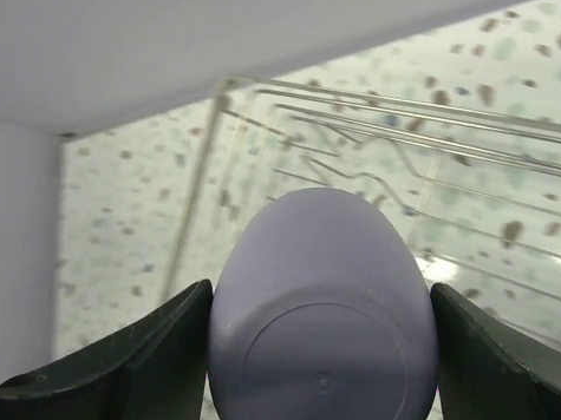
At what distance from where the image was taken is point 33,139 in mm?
843

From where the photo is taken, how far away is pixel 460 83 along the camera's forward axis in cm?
40.9

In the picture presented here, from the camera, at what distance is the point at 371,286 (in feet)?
0.347

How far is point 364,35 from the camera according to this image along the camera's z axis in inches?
18.67

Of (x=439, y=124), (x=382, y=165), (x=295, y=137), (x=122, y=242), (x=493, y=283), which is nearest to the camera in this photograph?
(x=493, y=283)

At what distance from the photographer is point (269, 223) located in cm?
14.4

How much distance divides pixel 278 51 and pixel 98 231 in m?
0.407

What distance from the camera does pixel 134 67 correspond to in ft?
1.890

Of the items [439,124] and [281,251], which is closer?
[281,251]

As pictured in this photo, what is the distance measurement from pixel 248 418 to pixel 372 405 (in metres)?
0.030

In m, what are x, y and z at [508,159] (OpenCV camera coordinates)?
(0.190, -0.042, 0.373)

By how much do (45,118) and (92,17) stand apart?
362mm

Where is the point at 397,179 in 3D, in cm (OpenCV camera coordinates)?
(11.1, -2.9, 43.5)

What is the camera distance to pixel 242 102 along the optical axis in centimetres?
57.6

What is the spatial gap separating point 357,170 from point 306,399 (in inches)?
14.68

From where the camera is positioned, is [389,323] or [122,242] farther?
[122,242]

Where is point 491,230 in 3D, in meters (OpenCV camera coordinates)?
(0.178, 0.017, 0.375)

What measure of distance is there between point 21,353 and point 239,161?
0.525m

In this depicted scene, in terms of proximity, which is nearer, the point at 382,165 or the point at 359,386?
the point at 359,386

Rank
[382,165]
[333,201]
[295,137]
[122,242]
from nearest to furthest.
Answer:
[333,201] → [382,165] → [295,137] → [122,242]

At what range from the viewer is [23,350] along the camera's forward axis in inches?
31.09

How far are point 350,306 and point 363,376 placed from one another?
0.018 meters

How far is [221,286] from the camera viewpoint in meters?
0.128
